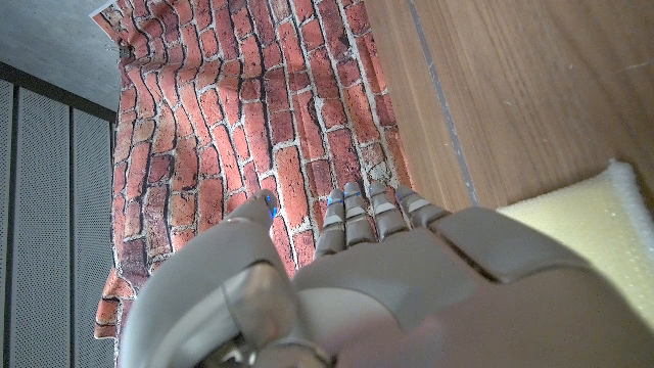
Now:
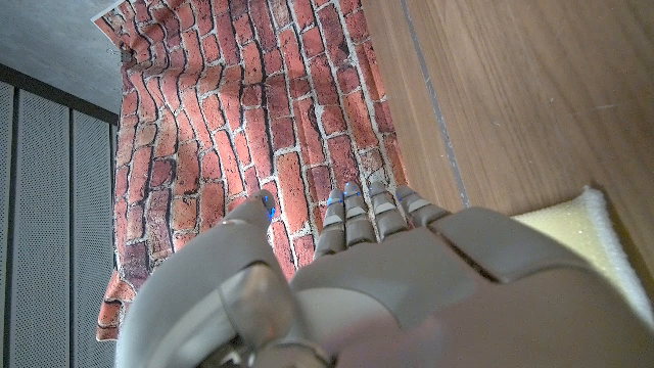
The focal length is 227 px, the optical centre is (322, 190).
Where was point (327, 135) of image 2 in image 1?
[327, 129]
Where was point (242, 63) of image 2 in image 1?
[241, 58]
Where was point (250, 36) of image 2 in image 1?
[249, 30]
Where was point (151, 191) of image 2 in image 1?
[149, 187]
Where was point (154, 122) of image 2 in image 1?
[153, 117]
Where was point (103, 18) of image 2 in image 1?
[102, 14]
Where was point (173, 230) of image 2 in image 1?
[171, 226]
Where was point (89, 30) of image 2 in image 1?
[88, 26]
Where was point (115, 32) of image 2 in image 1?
[114, 28]
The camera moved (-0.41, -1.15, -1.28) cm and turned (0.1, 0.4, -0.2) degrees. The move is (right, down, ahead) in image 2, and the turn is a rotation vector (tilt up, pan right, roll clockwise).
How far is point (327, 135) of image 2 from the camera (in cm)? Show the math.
Match in image 1: (327, 129)
Lens distortion: small
Without the rotation = (327, 129) rotated by (-0.1, -0.4, 0.2) degrees = (326, 129)
Parallax in y = 129 − 135 = -6 px, too small to triangulate
Depth by eye ≈ 59.2 cm
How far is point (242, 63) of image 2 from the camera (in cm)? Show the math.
Match in image 1: (241, 58)
Lens distortion: small, but non-square pixels can throw off triangulation
Depth by eye ≈ 76.8 cm
